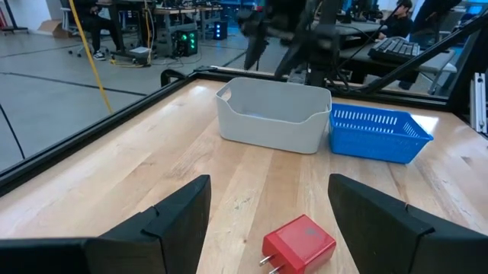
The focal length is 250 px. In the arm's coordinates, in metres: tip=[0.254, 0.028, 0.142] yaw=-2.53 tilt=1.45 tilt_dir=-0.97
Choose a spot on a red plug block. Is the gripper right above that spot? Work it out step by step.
Red plug block: pixel (299, 243)
Spot straight below the gripper: below the image
Offset right in the image ≈ 0.048 m
Offset up in the image ≈ 0.072 m
Image right, in the arm's axes = (cos(yaw), sin(yaw)) = (cos(-2.53), sin(-2.53)) = (-0.819, -0.574)
Image up, in the arm's axes = (-sin(yaw), cos(yaw)) = (0.574, -0.819)
Move = offset right × image right + offset up × image up = 0.048 × (-0.819, -0.574) + 0.072 × (0.574, -0.819) = (0.002, -0.087) m
New position = tip + move = (0.254, 0.028) + (0.002, -0.087) = (0.256, -0.059) m
Length of the move = √(0.002² + (-0.087)²) = 0.087 m
Lined up (within 0.02 m)? 0.087 ≥ 0.02, so no
